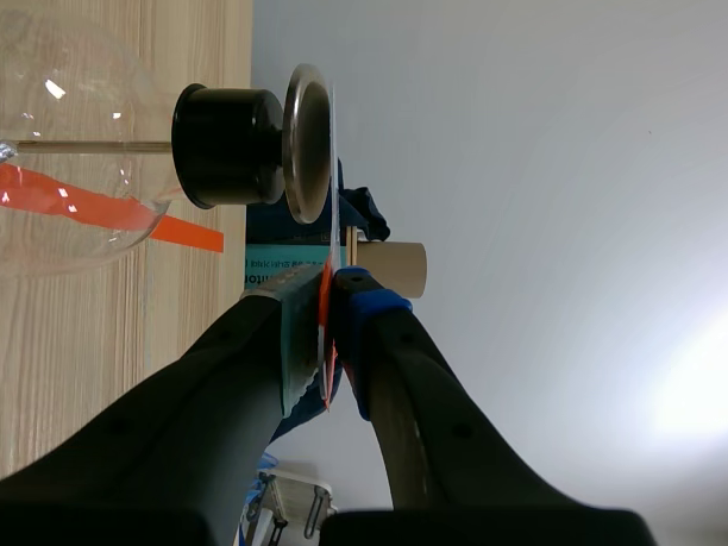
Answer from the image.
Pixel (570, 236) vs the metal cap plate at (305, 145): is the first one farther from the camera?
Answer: Yes.
